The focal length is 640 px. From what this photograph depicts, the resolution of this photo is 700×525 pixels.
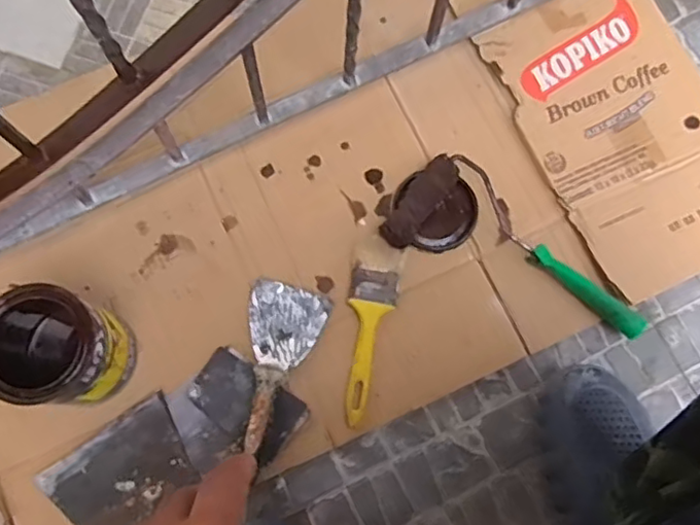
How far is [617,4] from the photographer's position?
2.602ft

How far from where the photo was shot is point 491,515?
2.182 feet

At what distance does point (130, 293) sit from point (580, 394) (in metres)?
0.49

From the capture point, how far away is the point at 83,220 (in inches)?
28.54

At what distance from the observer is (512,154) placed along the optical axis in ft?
2.46

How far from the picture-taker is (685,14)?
2.699 ft

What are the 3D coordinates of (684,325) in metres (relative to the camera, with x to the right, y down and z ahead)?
(0.375, 0.071, 0.724)

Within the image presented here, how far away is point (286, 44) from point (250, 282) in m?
0.26

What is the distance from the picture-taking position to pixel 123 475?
65.3 cm

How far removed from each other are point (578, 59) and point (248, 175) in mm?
420

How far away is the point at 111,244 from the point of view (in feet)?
2.36

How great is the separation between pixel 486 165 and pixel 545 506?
14.90 inches

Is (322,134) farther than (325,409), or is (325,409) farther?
(322,134)

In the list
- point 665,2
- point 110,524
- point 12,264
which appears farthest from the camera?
point 665,2

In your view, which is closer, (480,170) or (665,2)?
(480,170)

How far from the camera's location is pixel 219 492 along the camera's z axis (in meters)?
0.29

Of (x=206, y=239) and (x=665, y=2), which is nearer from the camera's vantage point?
(x=206, y=239)

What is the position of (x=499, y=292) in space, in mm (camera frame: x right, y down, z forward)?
(166, 34, 712)

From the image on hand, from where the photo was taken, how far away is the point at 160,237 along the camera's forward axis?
0.72 metres

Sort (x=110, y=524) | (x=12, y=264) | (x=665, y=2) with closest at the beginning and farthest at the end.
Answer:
(x=110, y=524)
(x=12, y=264)
(x=665, y=2)

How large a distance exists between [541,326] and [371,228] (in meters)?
0.22

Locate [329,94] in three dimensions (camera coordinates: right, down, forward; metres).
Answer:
(-0.023, -0.188, 0.709)

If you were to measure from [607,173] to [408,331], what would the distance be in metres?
0.30
